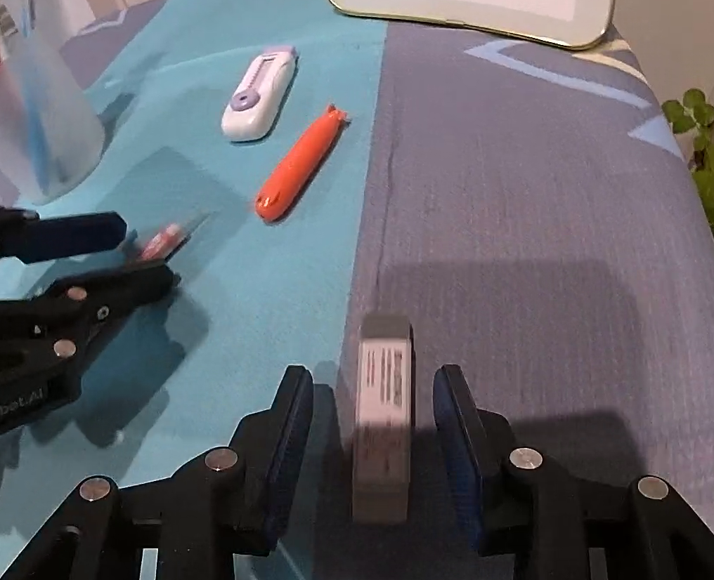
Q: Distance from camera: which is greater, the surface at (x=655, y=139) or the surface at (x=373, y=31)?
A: The surface at (x=373, y=31)
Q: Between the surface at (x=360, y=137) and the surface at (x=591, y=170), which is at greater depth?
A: The surface at (x=360, y=137)
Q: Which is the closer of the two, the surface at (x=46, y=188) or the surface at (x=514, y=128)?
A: The surface at (x=514, y=128)
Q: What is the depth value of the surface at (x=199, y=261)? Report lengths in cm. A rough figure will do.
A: 17 cm
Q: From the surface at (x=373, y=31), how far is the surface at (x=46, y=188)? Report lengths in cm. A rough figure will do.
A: 23 cm
